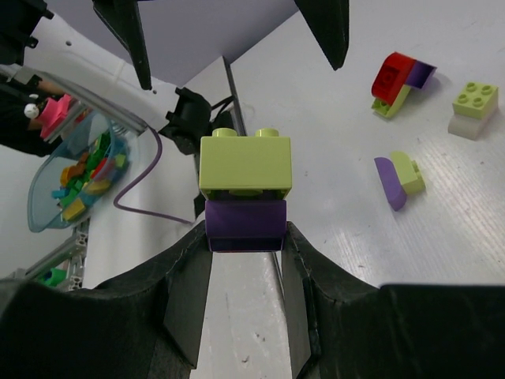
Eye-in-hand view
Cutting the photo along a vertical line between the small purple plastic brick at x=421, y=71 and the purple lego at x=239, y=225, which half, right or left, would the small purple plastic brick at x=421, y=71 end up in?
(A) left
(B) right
(B)
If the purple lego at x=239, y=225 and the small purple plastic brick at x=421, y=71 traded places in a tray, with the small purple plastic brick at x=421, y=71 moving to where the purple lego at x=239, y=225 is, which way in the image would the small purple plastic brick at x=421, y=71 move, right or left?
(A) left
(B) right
(A)
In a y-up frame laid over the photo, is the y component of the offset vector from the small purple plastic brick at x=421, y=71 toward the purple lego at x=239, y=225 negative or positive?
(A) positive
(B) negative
(B)
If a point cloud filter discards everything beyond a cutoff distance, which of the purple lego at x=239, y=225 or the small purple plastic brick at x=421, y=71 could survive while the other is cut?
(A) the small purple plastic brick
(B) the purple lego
(B)
